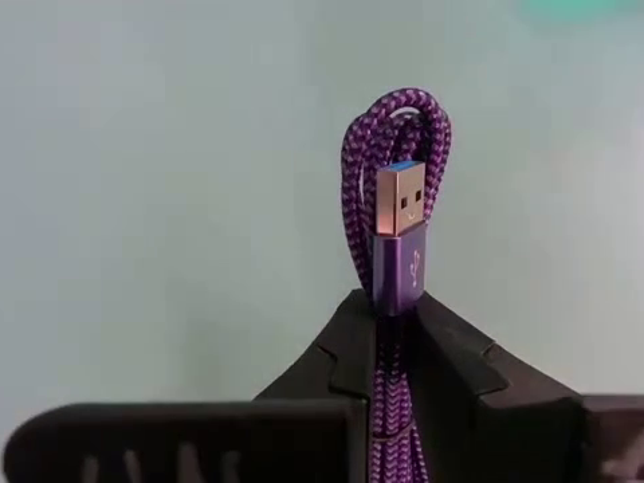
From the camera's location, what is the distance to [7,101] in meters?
0.183

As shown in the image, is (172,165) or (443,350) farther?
(172,165)

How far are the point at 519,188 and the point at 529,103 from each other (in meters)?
0.037

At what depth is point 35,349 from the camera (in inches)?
6.74

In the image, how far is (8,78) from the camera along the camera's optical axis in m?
0.184

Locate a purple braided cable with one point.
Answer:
(396, 175)

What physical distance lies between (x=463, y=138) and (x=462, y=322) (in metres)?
0.114

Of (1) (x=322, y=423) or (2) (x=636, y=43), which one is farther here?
(2) (x=636, y=43)

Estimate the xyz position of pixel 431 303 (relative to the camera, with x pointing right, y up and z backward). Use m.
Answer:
(0.024, -0.014, -0.094)

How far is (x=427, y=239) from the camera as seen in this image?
0.564 ft

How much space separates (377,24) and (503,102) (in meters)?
0.063

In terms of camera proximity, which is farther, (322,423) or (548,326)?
(548,326)

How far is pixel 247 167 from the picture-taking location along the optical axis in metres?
0.177

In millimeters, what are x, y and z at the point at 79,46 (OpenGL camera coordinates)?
(-98, 80, -184)

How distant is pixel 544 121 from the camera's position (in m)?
0.176

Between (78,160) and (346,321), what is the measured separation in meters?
0.146

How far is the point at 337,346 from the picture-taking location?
75mm

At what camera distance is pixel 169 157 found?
179 mm
